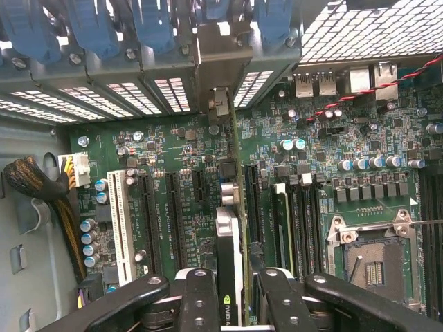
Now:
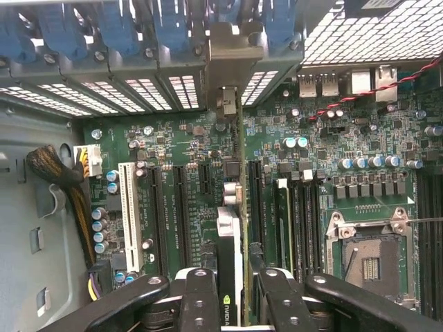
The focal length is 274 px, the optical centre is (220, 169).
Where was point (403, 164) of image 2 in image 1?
[404, 164]
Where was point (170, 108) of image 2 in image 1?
[160, 112]
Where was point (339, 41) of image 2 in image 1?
[337, 37]
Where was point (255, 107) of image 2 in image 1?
[250, 109]
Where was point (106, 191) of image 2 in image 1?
[95, 202]
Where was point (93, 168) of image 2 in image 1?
[79, 178]
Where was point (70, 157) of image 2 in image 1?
[56, 167]
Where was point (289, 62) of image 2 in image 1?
[286, 61]
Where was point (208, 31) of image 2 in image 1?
[195, 28]
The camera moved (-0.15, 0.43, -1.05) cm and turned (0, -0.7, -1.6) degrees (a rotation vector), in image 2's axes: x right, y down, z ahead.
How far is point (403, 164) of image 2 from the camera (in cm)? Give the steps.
Match in image 1: (404, 164)
Lens distortion: small
With the camera's turn undone = (404, 164) rotated by (0, 0.7, 1.6) degrees = (409, 169)
Disparity in x = 409 - 403 = 6 px, too small to triangulate
Depth ≈ 23.0 cm
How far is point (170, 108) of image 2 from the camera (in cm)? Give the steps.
Match in image 1: (160, 112)
Lens distortion: small
With the camera's turn undone = (160, 112) rotated by (0, 0.7, 1.6) degrees = (165, 111)
Disparity in x = 165 - 170 = -5 px, too small to triangulate
Depth ≈ 20.2 cm
